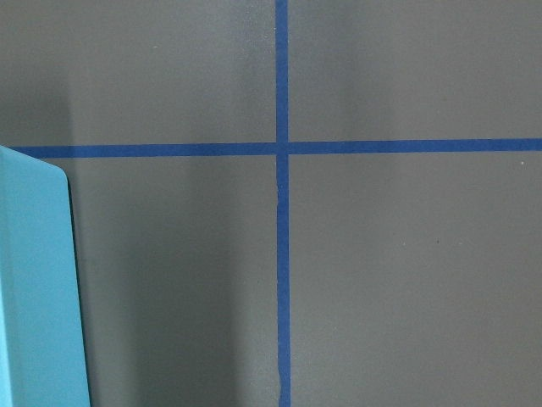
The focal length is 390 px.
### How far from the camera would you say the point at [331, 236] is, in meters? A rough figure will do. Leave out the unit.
0.32

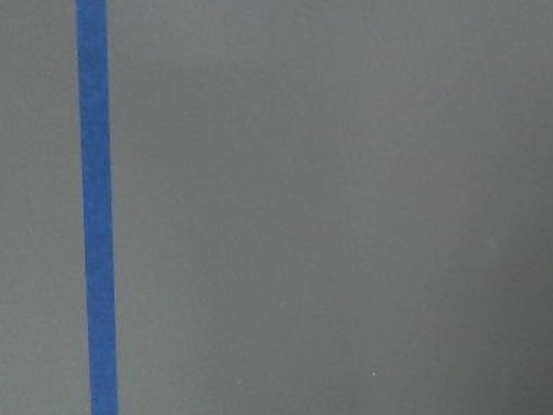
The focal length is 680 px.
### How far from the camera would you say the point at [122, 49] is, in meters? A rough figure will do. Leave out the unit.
0.24

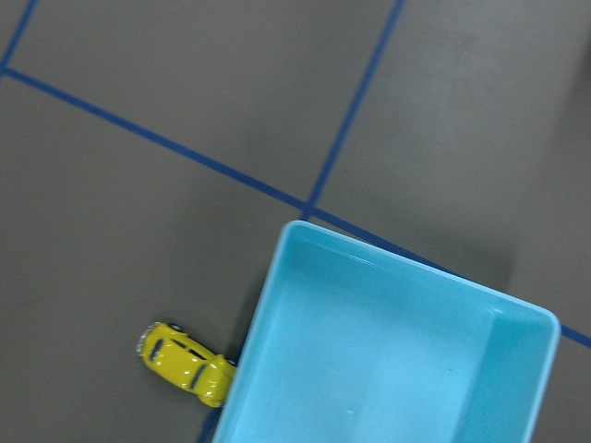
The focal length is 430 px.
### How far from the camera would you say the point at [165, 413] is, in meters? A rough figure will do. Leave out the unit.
0.46

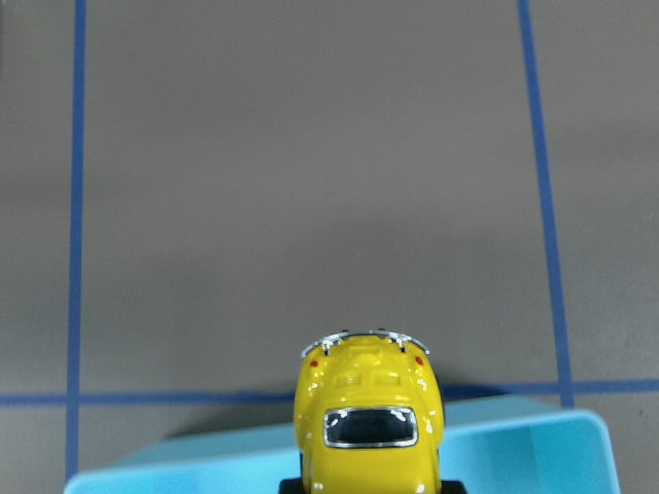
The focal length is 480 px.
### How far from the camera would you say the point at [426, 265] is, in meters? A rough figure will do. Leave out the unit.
0.39

